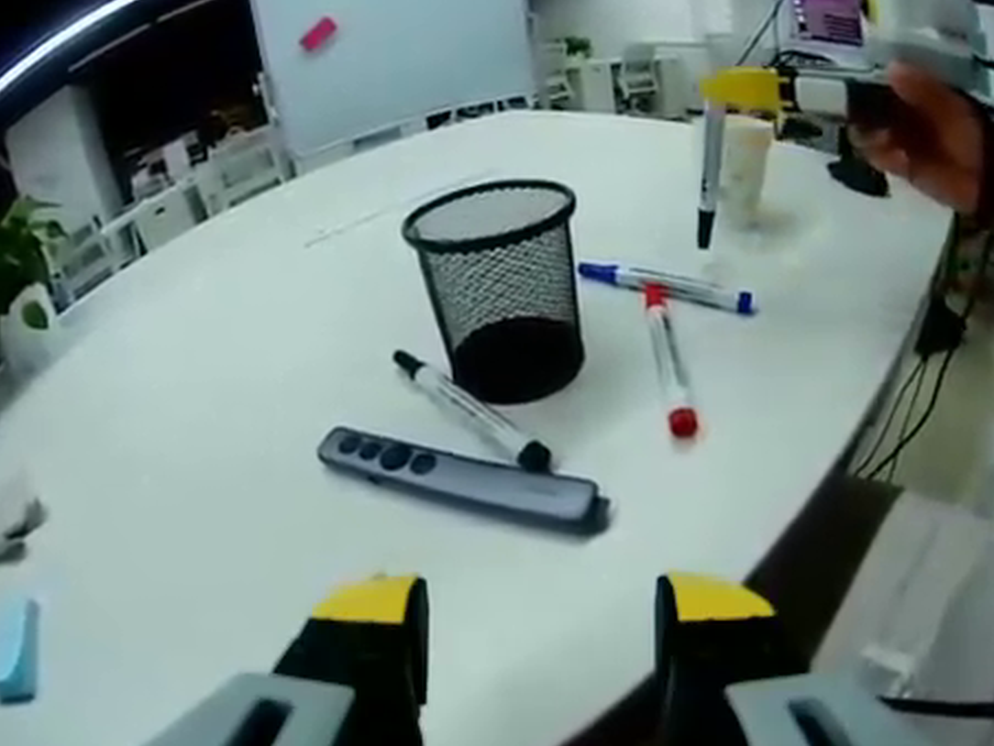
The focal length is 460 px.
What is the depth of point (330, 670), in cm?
6.5
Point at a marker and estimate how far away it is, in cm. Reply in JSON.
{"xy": [520, 447], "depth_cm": 21.2}
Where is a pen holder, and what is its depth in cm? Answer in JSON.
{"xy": [491, 243], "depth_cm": 19.4}
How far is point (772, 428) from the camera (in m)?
0.21
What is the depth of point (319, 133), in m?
1.13
